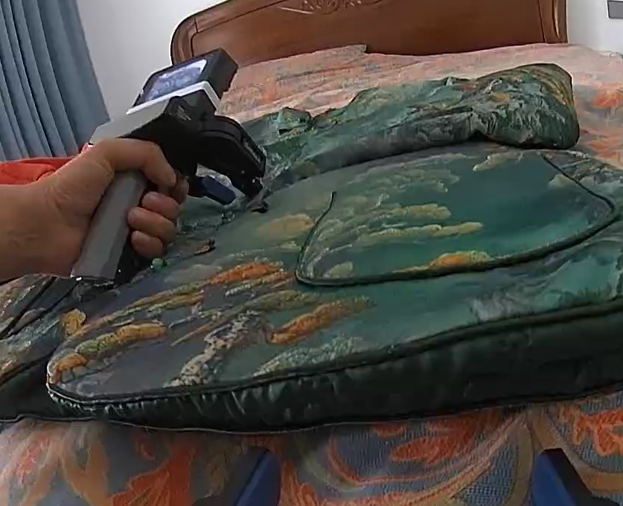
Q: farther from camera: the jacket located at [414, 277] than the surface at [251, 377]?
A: yes
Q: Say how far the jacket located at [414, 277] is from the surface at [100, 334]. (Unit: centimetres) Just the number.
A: 12.8
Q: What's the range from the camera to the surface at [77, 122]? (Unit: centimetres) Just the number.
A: 232.9
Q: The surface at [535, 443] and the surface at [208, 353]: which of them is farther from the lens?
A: surface at [208, 353]
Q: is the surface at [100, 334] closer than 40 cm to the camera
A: yes
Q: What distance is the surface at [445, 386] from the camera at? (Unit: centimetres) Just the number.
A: 11.7
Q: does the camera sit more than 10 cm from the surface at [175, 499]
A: yes
